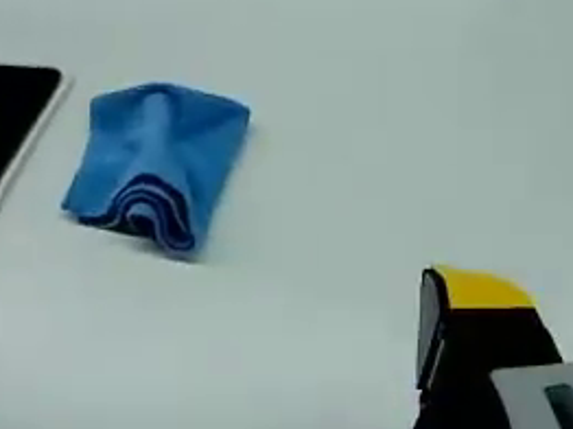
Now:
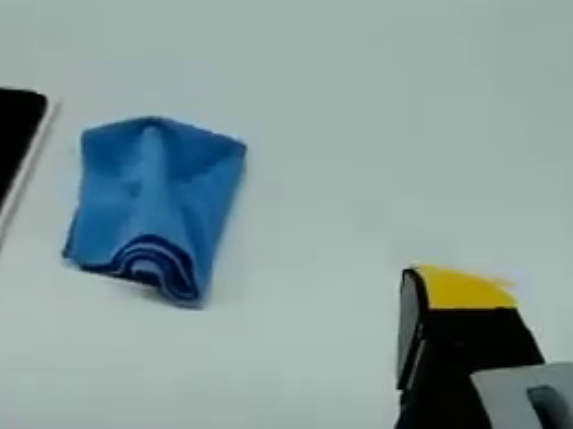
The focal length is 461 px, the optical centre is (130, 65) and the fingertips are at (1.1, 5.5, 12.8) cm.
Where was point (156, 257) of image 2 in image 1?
[151, 199]
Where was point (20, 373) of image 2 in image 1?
[8, 322]
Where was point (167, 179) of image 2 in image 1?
[169, 138]
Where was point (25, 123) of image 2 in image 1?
[38, 97]
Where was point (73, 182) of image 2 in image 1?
[78, 145]
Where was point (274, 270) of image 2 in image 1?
[278, 231]
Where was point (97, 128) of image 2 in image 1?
[106, 94]
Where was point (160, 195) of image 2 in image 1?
[162, 152]
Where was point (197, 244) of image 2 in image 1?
[197, 197]
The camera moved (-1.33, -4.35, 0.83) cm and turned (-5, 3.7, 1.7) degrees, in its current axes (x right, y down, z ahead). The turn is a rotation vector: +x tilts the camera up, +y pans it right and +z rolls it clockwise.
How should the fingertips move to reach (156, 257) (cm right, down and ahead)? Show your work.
Same point in image 1: (151, 199)
Lens distortion: too large to triangulate
Estimated depth ≈ 20.0 cm
Right of the camera ≈ 1.2 cm
Down from the camera ≈ 8.9 cm
From the fingertips = (right, down, depth) - fingertips = (1.2, 8.9, 20.0) - (1.1, 5.5, 12.8) = (0.1, 3.4, 7.2) cm
Would closing now pinch that exact spot? no
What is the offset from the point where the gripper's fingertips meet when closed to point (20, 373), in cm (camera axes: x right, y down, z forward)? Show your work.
Same point in image 1: (8, 322)
Lens distortion: too large to triangulate
Estimated depth ≈ 18.8 cm
Right of the camera ≈ -5.5 cm
Down from the camera ≈ 15.4 cm
From the fingertips = (right, down, depth) - fingertips = (-5.5, 15.4, 18.8) - (1.1, 5.5, 12.8) = (-6.6, 9.9, 6.0) cm
Would closing now pinch that exact spot? no
